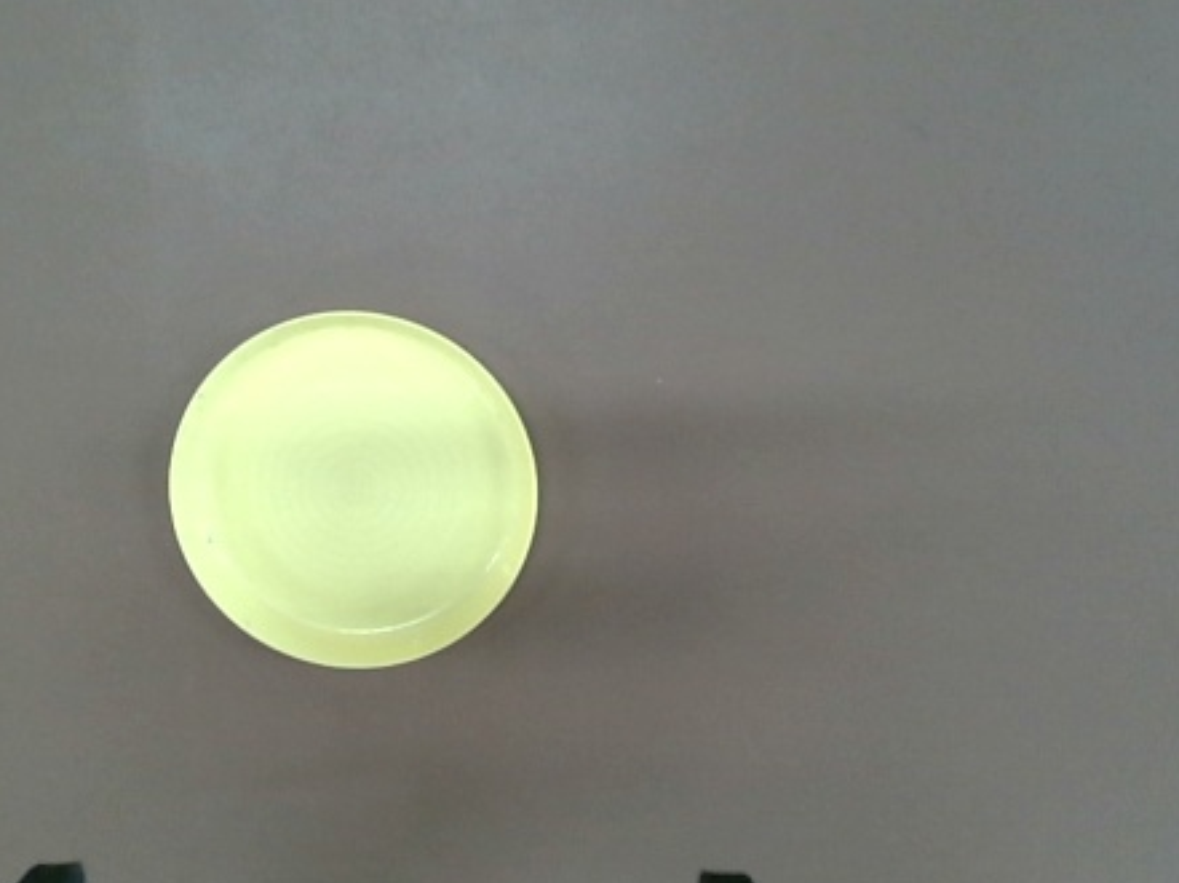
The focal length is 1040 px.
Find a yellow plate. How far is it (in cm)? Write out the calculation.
Pixel: (351, 458)
Edges: (169, 491), (536, 491)
Apparent size = 536 - 169 = 367 px
Physical size ~ 18.7 cm
Distance from the camera = focal length * physical size / apparent size = 1040 * 18.7 / 367 = 53.0 cm
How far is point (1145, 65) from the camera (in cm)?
48.4
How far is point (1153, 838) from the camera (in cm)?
59.2
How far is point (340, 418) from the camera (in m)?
0.52
